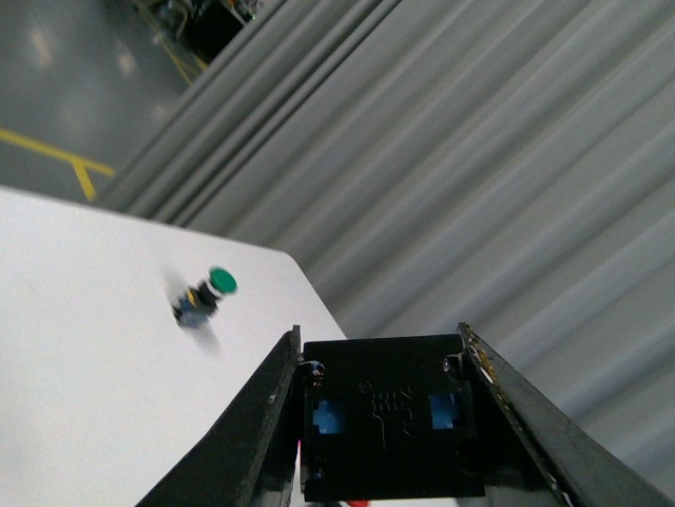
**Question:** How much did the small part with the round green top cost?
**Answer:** I can't tell its price from the photo.

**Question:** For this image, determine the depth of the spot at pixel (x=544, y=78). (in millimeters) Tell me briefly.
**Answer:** Somewhere near 934mm.

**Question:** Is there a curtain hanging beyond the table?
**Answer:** Yes, a grey curtain hangs beyond the table.

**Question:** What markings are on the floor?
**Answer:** Yellow painted lines

